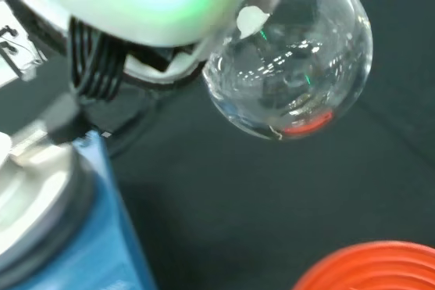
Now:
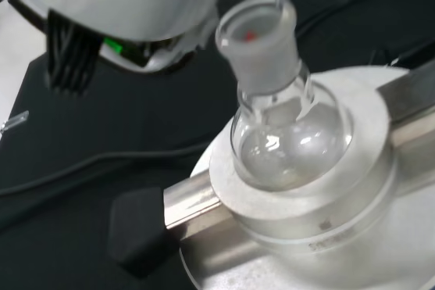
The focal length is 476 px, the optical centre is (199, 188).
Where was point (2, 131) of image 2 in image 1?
out of view
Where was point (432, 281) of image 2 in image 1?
[26, 227]
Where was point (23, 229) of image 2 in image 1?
out of view
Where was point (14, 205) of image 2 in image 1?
out of view
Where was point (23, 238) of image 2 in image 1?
out of view
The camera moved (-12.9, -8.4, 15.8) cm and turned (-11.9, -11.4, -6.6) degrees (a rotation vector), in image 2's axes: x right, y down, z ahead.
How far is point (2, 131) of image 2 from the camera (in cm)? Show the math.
Same point in image 1: out of view, so can't triangulate
Depth by eye ~ 65.1 cm
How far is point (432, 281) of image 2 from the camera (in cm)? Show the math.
Same point in image 1: (26, 227)
Lens distortion: small
With the camera's turn undone = (26, 227) rotated by (11.9, 11.4, 6.6) degrees = (129, 114)
Shift in x = 129 - 432 = -303 px
Pixels from centre = 129 - 199 = -70 px
Depth = (focal length * move right - pixels from centre * move ahead) / shift = (476 * (-12.9) - (-70) * 15.8) / (-303) = (-6140.4 - (-1106)) / (-303) = -5034.4 / (-303) = 16.6 cm
